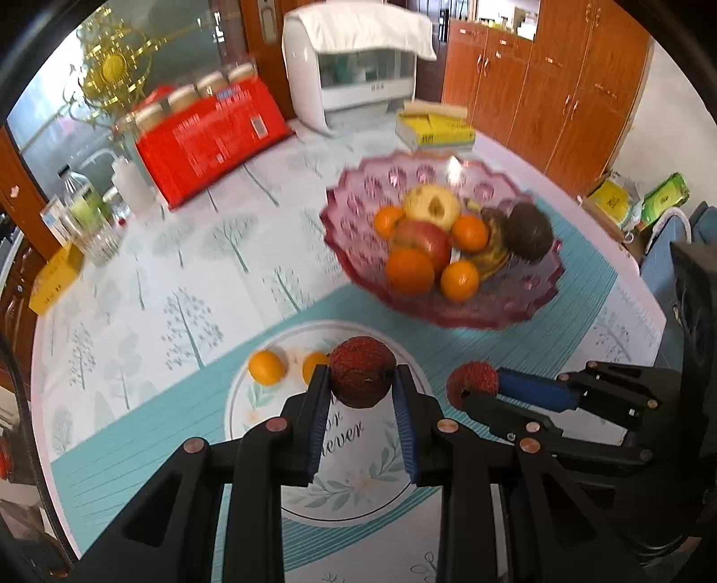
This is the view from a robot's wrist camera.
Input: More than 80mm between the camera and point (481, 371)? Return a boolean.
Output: True
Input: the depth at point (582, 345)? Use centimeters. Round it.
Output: 26cm
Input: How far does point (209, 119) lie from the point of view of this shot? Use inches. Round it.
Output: 14in
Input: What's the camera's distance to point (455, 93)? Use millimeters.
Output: 1583mm
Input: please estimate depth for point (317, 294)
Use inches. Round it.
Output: 12in
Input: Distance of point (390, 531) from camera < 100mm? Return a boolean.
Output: False
